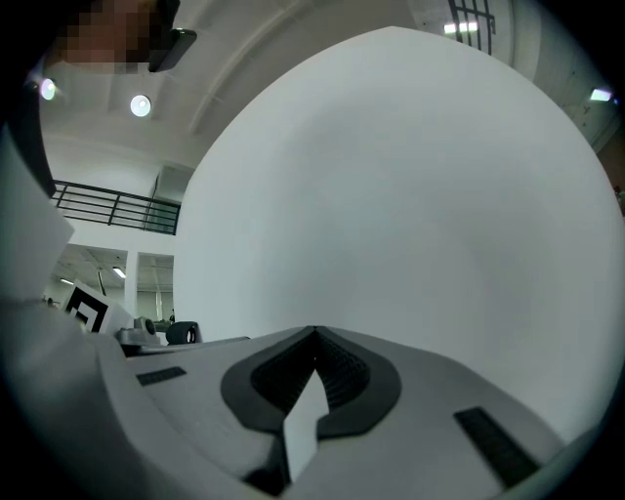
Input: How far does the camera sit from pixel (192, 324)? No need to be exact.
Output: Depth: 672 millimeters.
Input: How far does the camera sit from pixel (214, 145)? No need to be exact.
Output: Depth: 1107 millimeters.
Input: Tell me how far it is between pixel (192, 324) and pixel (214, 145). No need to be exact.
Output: Approximately 1616 millimeters.
